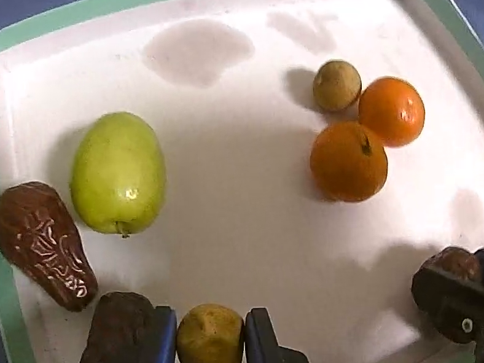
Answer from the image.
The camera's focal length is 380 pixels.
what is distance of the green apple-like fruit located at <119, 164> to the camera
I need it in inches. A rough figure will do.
5 inches
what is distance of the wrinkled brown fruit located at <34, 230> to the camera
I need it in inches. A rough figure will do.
5 inches
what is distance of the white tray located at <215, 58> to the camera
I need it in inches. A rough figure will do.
7 inches
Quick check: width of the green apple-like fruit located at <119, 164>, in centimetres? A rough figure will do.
3 centimetres
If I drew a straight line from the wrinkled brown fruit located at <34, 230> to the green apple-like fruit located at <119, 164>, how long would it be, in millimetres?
40 millimetres
